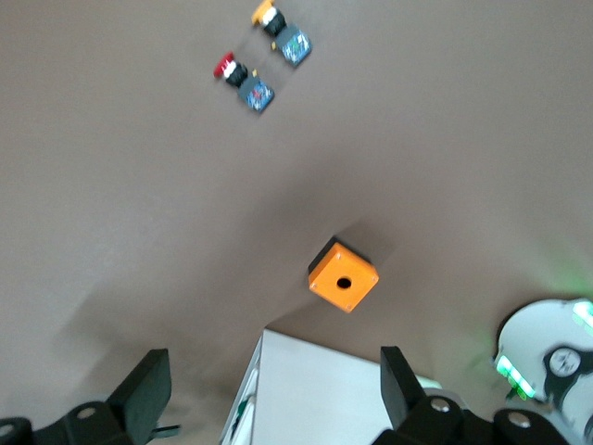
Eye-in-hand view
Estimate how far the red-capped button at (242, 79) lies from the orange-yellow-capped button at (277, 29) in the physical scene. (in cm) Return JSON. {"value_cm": 7.4}
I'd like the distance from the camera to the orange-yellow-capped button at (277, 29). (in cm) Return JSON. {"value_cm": 44.2}
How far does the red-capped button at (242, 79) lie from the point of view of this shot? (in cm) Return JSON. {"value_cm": 46.2}
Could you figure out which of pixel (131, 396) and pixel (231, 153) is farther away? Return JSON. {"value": "pixel (231, 153)"}
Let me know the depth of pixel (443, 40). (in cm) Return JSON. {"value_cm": 46.8}
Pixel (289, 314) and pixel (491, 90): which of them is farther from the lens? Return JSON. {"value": "pixel (289, 314)"}
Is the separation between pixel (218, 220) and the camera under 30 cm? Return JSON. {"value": false}
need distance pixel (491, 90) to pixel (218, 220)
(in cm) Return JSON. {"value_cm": 43.5}
